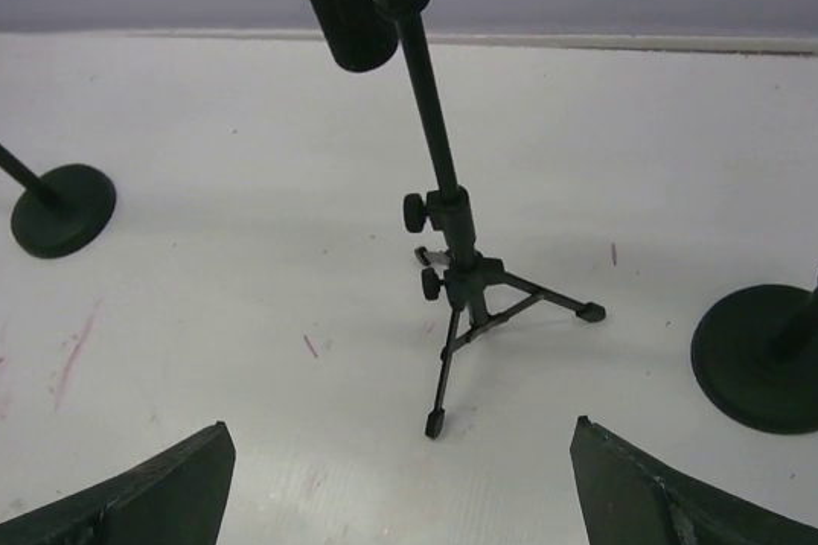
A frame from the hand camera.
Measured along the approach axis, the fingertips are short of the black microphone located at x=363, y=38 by 20.0 cm.
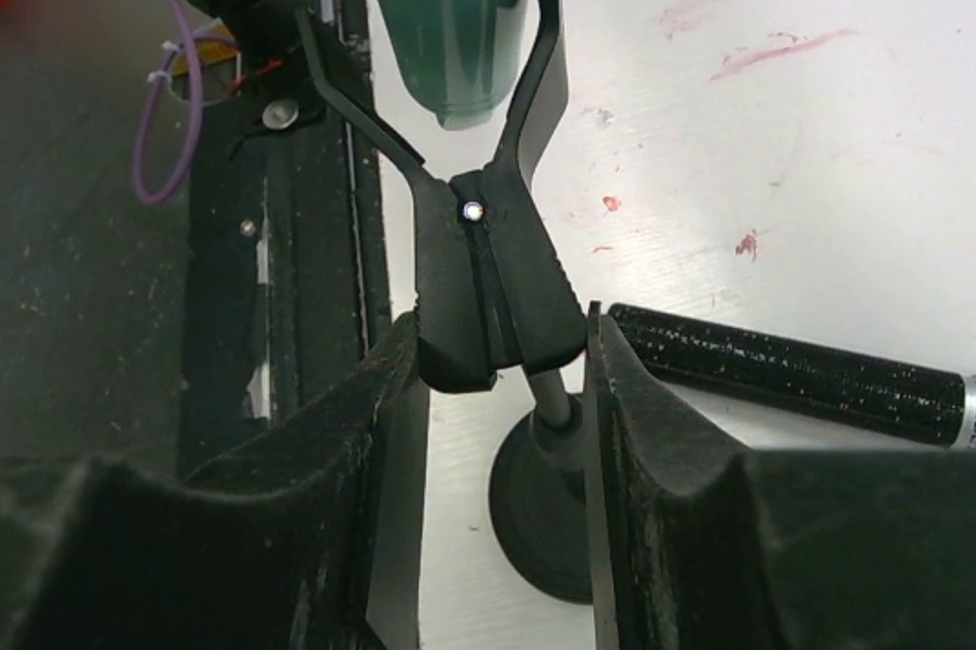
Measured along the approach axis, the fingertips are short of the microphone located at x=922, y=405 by 8.0 cm.
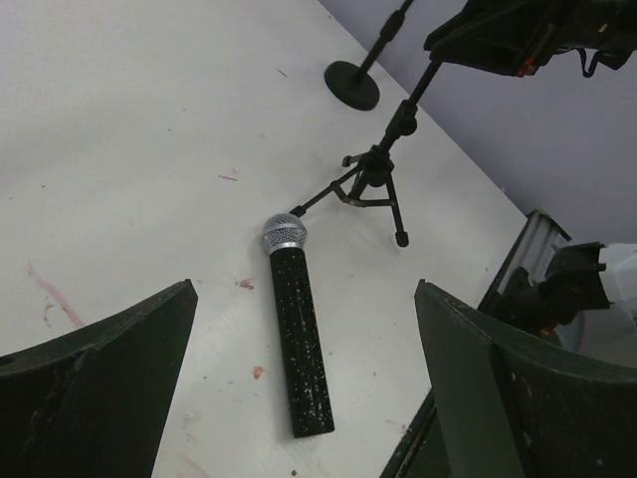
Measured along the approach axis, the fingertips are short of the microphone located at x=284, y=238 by 19.2 cm.
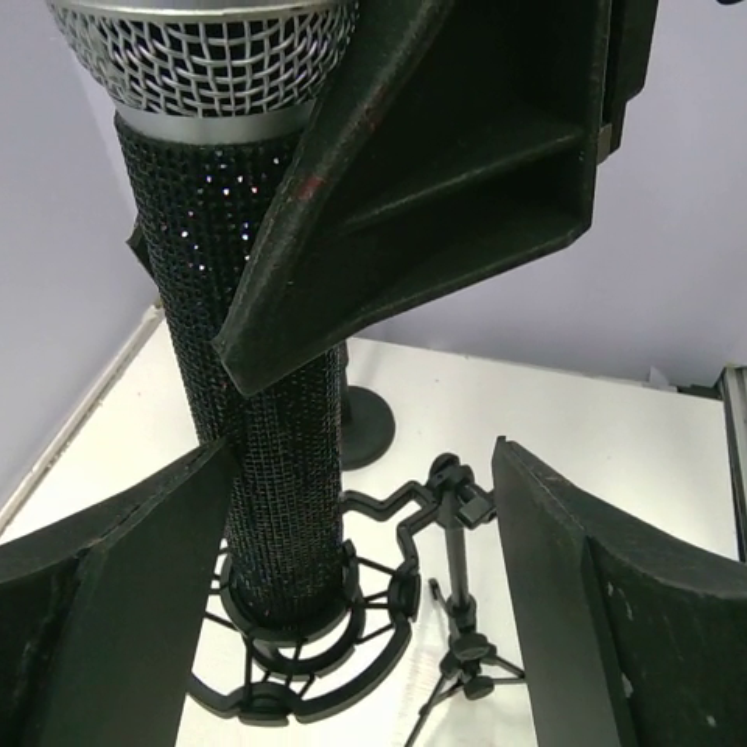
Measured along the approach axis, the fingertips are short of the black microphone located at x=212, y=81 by 1.1 cm.
